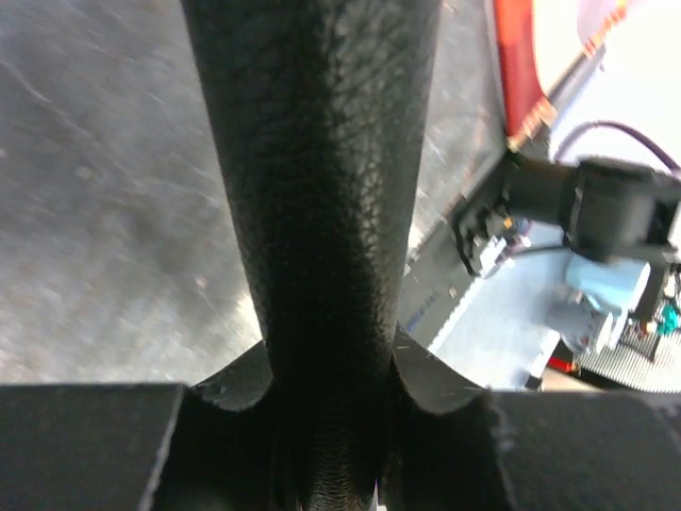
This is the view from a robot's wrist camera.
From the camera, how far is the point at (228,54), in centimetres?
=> The camera is 4.6 cm from the point at (228,54).
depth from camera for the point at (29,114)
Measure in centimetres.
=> Looks like 14.1 cm.
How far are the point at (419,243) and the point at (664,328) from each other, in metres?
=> Roughly 3.462 m.
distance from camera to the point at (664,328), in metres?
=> About 2.960 m.
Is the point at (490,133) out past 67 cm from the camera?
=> no
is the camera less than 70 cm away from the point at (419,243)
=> yes
